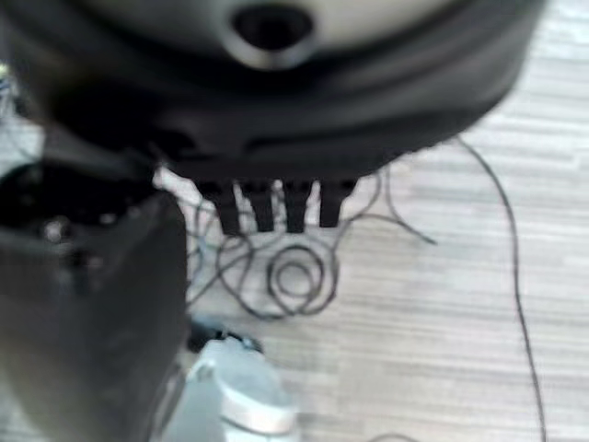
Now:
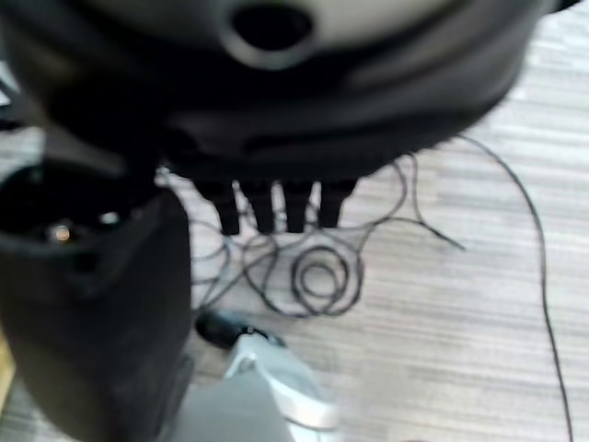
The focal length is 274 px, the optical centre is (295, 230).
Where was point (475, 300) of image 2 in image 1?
[448, 293]
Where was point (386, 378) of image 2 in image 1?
[361, 374]
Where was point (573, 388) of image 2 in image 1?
[545, 375]
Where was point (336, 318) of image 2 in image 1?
[312, 317]
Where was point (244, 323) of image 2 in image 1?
[218, 327]
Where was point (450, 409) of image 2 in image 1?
[424, 401]
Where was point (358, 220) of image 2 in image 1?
hidden
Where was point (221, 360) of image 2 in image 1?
hidden
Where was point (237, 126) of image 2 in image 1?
on the gripper
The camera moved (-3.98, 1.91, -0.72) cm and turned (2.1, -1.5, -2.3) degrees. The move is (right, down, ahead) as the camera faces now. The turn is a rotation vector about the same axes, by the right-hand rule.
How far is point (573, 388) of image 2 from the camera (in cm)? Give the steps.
Same point in image 1: (545, 375)
Lens distortion: too large to triangulate
Estimated depth ≈ 46.2 cm
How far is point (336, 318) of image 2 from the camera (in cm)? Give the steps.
Same point in image 1: (312, 317)
Lens distortion: small
Without the rotation = (312, 317) rotated by (-2.1, 1.5, 2.3) degrees = (316, 329)
Parallax in x = 316 − 336 = -20 px
Pixels from centre = 316 − 295 = 21 px
Depth = (focal length × move right − pixels from centre × move ahead) / parallax = (274 × (-3.98) − 21 × (-0.72)) / (-20) = (-1090.52 − (-15.12)) / (-20) = -1075.4 / (-20) = 53.8 cm
